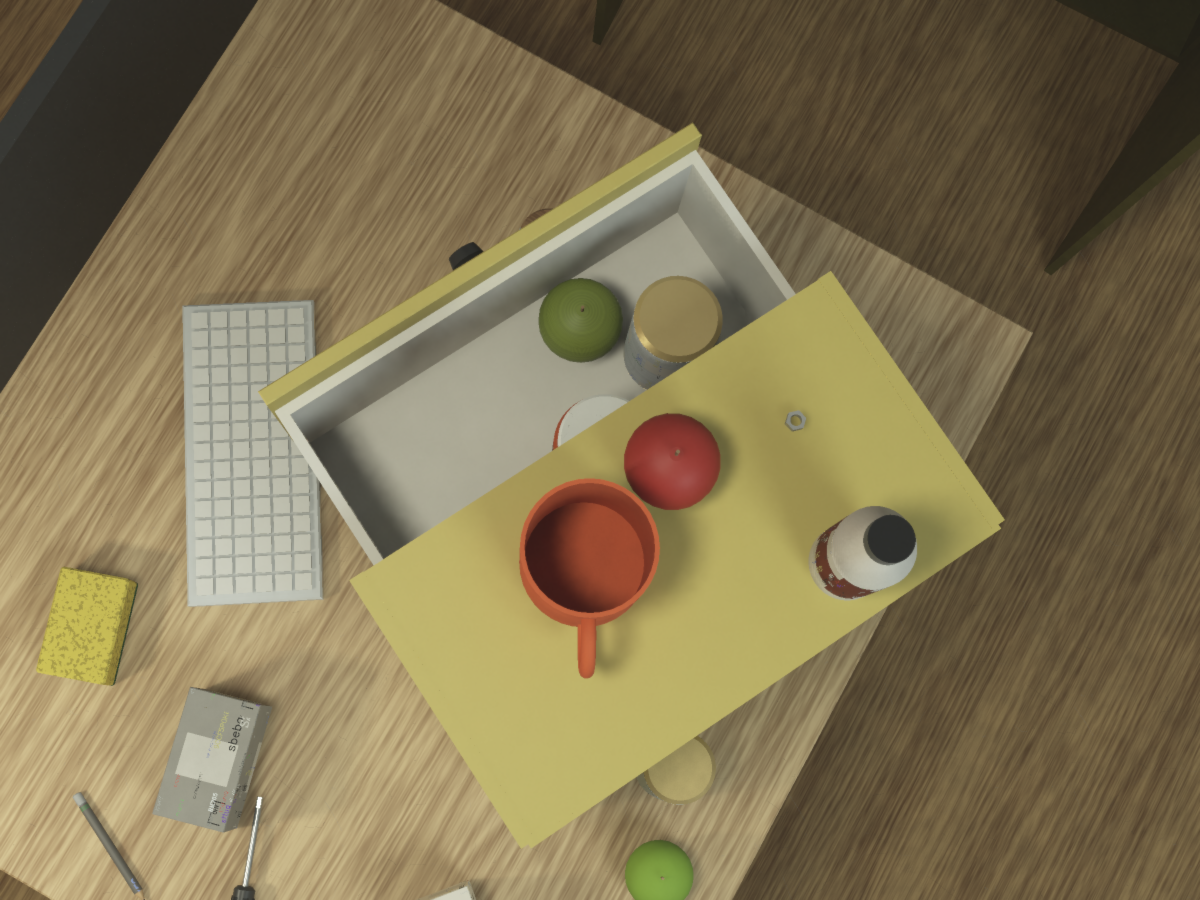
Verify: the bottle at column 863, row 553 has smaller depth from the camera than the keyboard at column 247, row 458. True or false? true
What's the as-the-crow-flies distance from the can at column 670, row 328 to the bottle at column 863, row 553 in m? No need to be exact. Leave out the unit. 0.3
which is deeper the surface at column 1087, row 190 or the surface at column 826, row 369 surface at column 1087, row 190
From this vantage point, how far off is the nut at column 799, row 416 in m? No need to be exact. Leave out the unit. 1.2
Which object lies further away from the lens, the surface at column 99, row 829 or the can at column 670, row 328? surface at column 99, row 829
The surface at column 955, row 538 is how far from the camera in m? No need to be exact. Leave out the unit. 1.2
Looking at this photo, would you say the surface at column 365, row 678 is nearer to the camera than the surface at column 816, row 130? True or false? true
